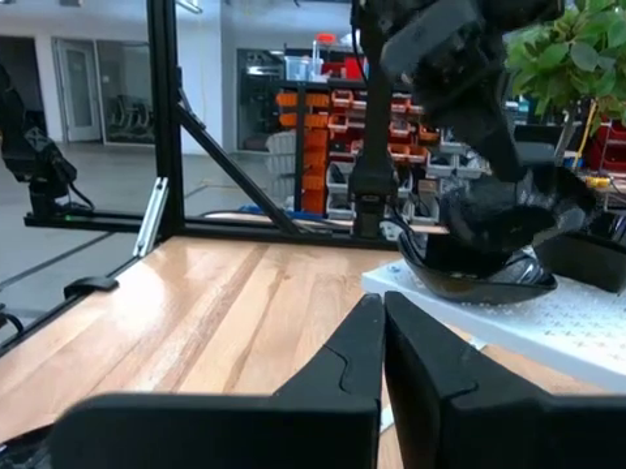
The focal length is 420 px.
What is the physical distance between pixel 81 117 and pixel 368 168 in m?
5.030

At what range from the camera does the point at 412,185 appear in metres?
2.398

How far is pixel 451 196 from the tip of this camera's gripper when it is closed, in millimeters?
204

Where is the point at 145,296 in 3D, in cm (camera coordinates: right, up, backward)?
(-21.8, -8.1, -56.0)

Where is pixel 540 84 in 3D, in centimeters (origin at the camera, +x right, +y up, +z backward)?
(31.0, 20.5, -54.9)

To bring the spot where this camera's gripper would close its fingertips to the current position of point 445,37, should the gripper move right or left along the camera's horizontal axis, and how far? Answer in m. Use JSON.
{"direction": "right", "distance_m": 0.055}

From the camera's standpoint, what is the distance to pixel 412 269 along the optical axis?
0.910ft

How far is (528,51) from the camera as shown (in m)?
0.544

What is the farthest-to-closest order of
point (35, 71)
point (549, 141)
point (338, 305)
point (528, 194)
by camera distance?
point (35, 71), point (549, 141), point (338, 305), point (528, 194)

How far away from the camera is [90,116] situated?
4808mm

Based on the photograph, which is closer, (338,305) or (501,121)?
(501,121)

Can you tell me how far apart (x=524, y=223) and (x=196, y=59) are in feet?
16.892

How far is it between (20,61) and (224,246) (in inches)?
199.09

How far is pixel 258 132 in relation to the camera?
5013 millimetres

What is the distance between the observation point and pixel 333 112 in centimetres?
244.8

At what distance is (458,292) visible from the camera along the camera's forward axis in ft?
0.822

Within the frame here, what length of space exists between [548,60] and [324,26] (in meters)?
4.506

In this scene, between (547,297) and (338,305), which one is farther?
(338,305)

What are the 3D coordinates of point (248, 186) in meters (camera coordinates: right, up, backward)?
(-0.116, 0.087, -0.774)

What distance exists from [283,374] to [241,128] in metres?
4.887

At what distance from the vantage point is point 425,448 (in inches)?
2.62

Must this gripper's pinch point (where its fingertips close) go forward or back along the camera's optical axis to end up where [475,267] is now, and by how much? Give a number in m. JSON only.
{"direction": "forward", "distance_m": 0.165}

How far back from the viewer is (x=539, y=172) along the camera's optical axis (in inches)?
10.52

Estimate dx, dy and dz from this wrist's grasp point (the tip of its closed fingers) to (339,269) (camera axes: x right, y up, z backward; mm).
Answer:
(28, -37, -572)

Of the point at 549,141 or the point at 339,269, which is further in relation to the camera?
the point at 549,141

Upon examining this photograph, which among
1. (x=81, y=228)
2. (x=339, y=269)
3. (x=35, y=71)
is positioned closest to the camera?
(x=339, y=269)

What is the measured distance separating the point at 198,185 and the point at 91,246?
938 millimetres
